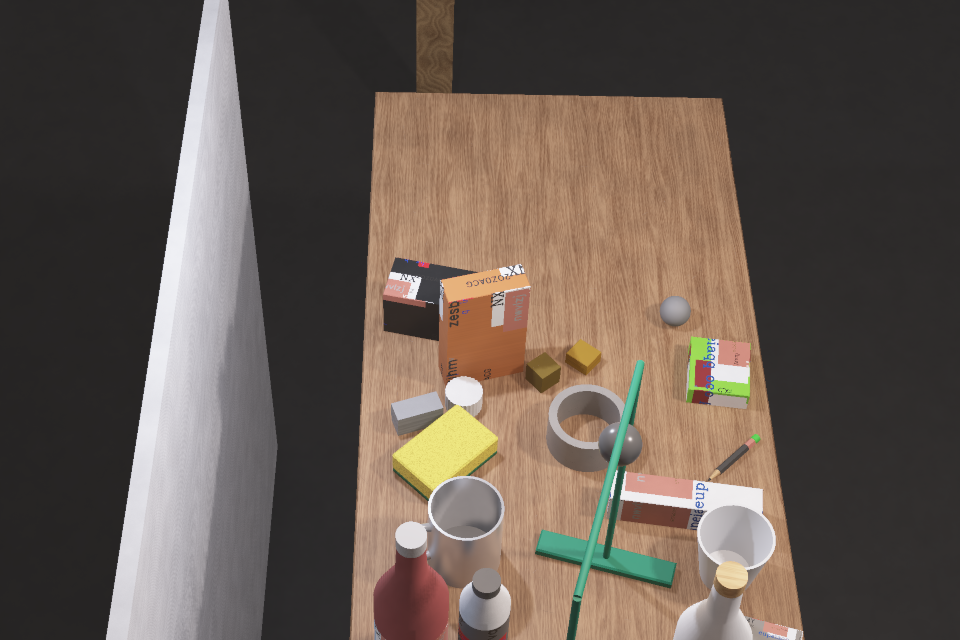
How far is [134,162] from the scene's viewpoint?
3529mm

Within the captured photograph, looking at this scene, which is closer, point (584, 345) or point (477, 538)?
point (477, 538)

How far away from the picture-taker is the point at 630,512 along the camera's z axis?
1.883 meters

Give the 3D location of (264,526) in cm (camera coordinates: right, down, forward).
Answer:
(-37.9, 36.3, 283.9)

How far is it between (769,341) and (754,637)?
161.8 cm

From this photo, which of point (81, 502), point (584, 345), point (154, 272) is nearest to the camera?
point (584, 345)

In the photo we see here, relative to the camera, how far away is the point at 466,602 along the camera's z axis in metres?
1.700

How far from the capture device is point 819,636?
2.844 meters

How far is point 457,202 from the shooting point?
221.8 centimetres

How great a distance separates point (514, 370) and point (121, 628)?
65.5 cm

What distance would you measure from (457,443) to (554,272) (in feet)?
1.081

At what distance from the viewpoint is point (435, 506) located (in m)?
1.816

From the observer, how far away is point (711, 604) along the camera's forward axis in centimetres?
154.0

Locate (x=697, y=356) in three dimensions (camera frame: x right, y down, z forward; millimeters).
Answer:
(272, 46, 2024)

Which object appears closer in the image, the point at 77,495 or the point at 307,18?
the point at 77,495

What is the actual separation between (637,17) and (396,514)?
226.8 centimetres

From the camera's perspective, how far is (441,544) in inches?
70.05
